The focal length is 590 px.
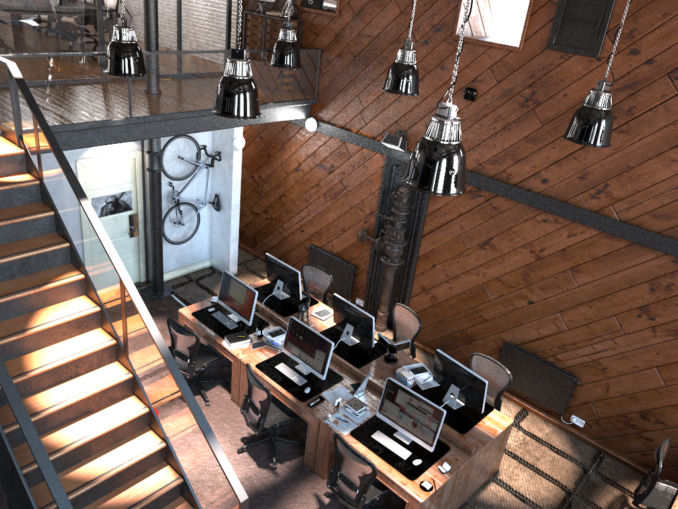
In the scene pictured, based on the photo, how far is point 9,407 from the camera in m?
4.17

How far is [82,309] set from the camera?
5349 millimetres

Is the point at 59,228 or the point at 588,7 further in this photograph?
the point at 588,7

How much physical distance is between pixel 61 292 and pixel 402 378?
3.85 meters

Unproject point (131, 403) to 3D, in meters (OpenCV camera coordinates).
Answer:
(-1.87, 1.34, 5.30)

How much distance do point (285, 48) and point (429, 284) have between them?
12.7 ft

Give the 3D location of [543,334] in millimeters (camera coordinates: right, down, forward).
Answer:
(2643, 1029, 7572)

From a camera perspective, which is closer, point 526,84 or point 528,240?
point 526,84

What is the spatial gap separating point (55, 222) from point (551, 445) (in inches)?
247

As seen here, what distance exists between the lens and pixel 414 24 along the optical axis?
7.66 meters

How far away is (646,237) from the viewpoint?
6.39 metres

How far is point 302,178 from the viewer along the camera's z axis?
32.2 ft

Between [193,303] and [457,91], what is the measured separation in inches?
204

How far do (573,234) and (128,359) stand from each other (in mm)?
5113

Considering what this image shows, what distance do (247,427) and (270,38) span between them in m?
5.72

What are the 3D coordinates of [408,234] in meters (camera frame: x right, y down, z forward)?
(1.04, -0.29, 8.72)

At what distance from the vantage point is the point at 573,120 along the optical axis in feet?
18.3

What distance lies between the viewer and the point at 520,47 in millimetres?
6792

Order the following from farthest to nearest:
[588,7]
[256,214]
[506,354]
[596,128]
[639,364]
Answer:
[256,214], [506,354], [639,364], [588,7], [596,128]

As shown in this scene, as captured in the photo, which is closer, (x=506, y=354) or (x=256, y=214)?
(x=506, y=354)

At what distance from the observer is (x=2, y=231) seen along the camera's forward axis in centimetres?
529

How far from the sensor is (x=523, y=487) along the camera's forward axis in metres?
6.72

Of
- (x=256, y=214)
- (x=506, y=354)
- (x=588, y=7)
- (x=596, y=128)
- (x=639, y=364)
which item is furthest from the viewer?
(x=256, y=214)
